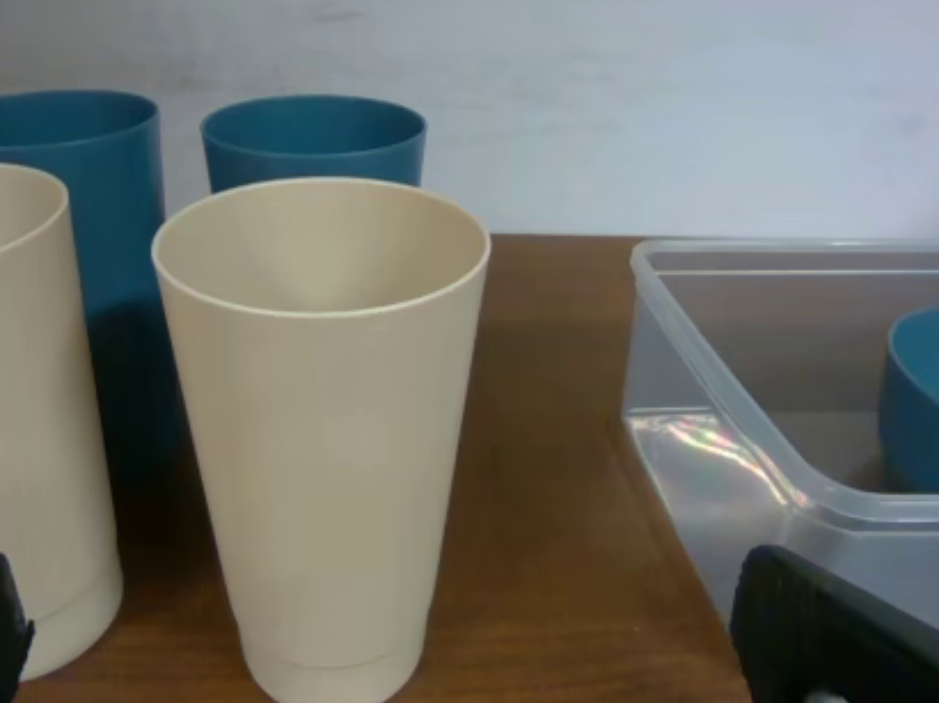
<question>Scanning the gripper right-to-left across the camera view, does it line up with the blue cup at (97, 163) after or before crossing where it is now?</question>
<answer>after</answer>
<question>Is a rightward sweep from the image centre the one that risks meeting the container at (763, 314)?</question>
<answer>yes</answer>
